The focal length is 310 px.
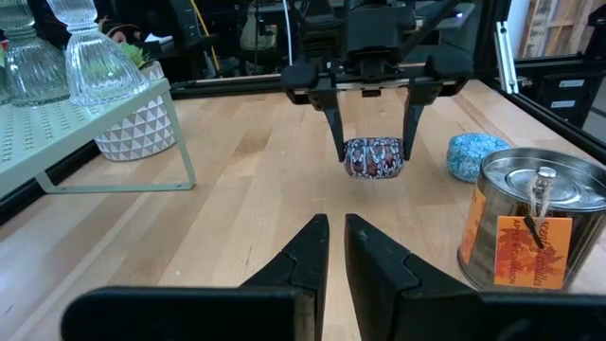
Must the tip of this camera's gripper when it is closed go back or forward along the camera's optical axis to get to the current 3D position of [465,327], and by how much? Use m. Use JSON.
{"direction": "back", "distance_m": 0.071}

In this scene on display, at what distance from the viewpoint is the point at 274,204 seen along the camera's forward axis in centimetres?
35.7

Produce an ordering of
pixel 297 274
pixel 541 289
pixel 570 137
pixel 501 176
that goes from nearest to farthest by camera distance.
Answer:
1. pixel 297 274
2. pixel 541 289
3. pixel 501 176
4. pixel 570 137

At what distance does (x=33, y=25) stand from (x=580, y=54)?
949 millimetres

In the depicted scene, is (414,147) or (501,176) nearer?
(501,176)

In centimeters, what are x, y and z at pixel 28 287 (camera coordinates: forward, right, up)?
(28.2, -25.8, -10.5)

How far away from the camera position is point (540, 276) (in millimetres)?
191

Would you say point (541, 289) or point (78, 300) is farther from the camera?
point (541, 289)

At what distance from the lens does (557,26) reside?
2.89 metres

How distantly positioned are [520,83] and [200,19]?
7.986 feet

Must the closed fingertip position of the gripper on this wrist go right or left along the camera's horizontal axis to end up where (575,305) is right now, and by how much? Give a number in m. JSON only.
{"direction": "right", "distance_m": 0.020}

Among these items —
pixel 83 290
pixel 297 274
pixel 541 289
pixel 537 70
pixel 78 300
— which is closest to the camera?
pixel 78 300

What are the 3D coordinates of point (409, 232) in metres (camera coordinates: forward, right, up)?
(0.298, 0.101, -0.057)

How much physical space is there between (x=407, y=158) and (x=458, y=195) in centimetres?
7.9

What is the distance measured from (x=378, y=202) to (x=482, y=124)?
26.8 centimetres

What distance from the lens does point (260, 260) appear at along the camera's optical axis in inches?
11.25

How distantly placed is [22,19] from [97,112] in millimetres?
127

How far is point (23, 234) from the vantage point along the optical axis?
35.1cm

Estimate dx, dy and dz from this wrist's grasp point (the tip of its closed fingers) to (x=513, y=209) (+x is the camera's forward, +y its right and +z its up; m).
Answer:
(0.088, 0.125, -0.004)

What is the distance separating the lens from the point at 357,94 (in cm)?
66.4

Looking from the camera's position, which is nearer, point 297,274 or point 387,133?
point 297,274

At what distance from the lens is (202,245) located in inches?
12.17

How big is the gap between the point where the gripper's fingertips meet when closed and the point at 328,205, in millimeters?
237

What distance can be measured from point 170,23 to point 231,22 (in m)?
0.57

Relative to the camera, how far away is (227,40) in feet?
8.97

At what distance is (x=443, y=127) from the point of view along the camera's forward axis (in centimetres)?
48.7

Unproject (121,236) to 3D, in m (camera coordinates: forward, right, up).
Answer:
(0.332, -0.201, -0.068)
